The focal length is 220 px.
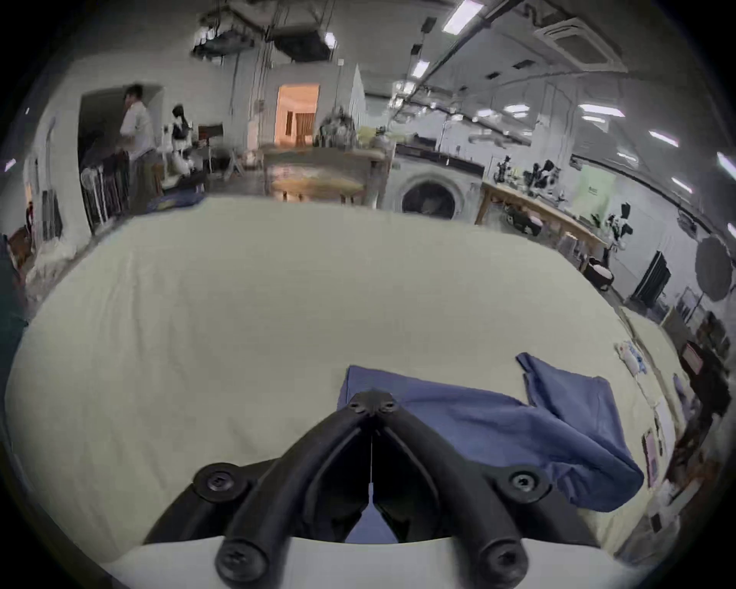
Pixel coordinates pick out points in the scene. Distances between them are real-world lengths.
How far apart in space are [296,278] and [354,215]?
15.11 inches

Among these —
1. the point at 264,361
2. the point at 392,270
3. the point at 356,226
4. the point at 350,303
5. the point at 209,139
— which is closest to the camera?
the point at 264,361

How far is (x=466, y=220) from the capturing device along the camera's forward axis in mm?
1294

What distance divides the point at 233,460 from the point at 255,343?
5.70 inches

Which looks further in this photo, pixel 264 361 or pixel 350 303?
pixel 350 303

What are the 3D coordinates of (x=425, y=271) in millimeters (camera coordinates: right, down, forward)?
(120, -49, 450)

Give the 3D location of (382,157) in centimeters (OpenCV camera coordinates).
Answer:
(8.0, -78.9, 109.3)

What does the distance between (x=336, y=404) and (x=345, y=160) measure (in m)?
1.323

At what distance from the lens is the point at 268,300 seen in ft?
1.015

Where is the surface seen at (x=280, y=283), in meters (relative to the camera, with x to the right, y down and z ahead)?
(-0.146, -0.019, 0.344)

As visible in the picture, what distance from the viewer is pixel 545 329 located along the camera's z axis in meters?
0.363

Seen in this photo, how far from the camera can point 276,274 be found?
36.1cm

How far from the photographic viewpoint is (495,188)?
1142 mm

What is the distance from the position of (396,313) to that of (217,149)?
18.241 ft

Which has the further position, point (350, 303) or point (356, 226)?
point (356, 226)

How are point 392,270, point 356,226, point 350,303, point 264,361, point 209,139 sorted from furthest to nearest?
point 209,139 > point 356,226 > point 392,270 > point 350,303 > point 264,361

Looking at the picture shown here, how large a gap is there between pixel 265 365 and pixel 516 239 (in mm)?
1032

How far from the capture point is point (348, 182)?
5.181 feet

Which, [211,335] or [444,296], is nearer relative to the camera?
[211,335]

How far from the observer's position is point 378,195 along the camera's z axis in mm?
1316

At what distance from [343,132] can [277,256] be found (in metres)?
1.183

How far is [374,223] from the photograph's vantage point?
0.628 meters

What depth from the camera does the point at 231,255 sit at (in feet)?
1.248
